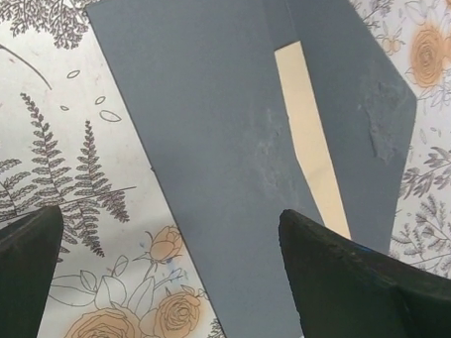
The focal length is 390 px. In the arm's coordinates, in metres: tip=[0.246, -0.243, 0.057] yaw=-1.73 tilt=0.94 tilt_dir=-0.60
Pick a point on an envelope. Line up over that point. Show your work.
Envelope: at (194, 43)
Where the gripper would land: (129, 205)
Gap right in the picture: about 0.031 m
Gap up in the picture: about 0.077 m
Picture right, in the arm's axes = (cos(yaw), sin(yaw)) = (cos(-1.73), sin(-1.73)) = (-0.159, -0.987)
Picture up, in the arm's axes = (-sin(yaw), cos(yaw)) = (0.987, -0.159)
Move = gap right * picture right + gap up * picture up = 0.031 * (-0.159, -0.987) + 0.077 * (0.987, -0.159) = (0.071, -0.043) m
Target = tip + move = (0.246, -0.243) + (0.071, -0.043) = (0.317, -0.286) m
Length of the move = sqrt(0.071^2 + (-0.043)^2) = 0.083 m
Lined up before the move (within 0.02 m)? 0.083 >= 0.02, so no
